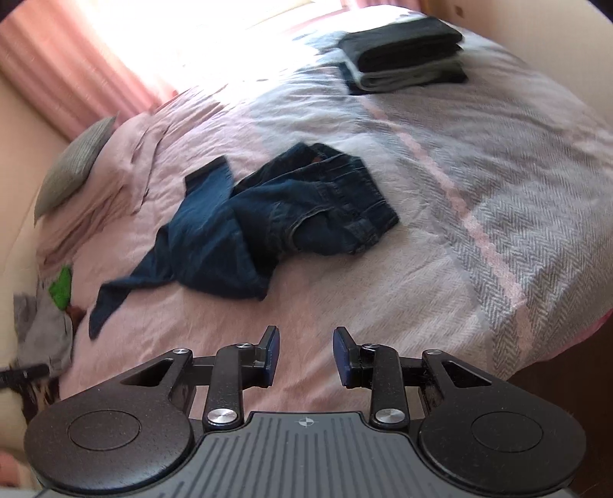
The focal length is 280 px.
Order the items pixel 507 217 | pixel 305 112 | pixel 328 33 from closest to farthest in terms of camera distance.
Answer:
pixel 507 217, pixel 305 112, pixel 328 33

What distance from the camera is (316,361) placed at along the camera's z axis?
13.74 inches

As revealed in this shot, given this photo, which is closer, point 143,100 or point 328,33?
point 328,33

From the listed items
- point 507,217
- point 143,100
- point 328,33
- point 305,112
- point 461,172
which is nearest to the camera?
point 507,217

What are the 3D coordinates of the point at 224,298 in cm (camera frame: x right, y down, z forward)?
(-12.5, 5.9, 45.2)

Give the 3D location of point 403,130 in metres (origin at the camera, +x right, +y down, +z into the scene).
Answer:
(0.214, -0.278, 0.522)

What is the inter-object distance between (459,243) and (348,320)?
0.611ft

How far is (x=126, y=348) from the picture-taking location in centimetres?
52.4

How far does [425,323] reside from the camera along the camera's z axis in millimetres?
313

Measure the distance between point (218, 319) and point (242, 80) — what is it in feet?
3.457

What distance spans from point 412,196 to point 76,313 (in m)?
0.967

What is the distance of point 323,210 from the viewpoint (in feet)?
1.290

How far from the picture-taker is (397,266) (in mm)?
365

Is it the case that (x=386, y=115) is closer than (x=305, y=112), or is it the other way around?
(x=386, y=115)

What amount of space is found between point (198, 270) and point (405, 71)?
662mm

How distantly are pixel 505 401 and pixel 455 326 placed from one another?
27.6cm

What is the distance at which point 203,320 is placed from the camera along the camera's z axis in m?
0.453

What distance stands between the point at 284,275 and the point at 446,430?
1.256 feet

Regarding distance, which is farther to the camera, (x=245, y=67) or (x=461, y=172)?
(x=245, y=67)

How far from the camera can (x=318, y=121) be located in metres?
0.654

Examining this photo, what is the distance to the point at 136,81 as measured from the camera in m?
1.345

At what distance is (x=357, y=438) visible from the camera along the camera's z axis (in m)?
0.050

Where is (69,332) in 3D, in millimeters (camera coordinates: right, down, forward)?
(-747, 223, 673)
